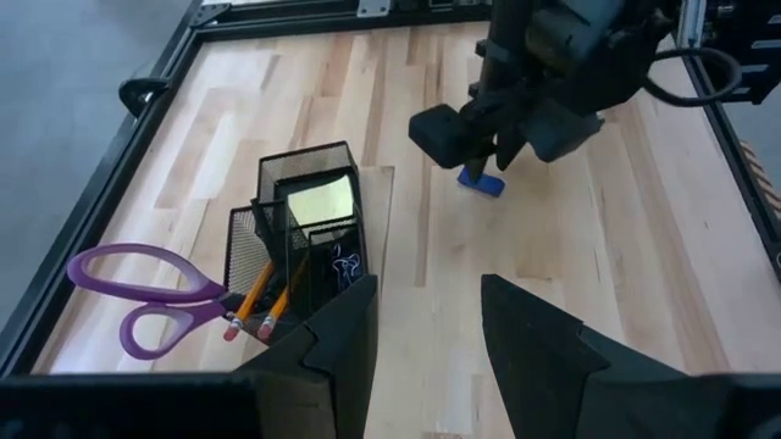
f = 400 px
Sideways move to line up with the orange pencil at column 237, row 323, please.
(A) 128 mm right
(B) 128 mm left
(B)
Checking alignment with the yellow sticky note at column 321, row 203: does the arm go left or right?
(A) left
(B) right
(A)
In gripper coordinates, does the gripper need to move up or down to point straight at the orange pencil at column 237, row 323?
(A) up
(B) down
(B)
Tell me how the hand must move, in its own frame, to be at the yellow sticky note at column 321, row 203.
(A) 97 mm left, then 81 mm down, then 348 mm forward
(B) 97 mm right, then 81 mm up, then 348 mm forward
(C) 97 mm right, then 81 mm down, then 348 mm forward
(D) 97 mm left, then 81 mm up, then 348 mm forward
(A)
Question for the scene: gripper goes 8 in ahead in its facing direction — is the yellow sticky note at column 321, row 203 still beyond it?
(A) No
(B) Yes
(B)
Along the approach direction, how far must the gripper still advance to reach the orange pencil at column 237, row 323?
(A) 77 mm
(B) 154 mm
(B)
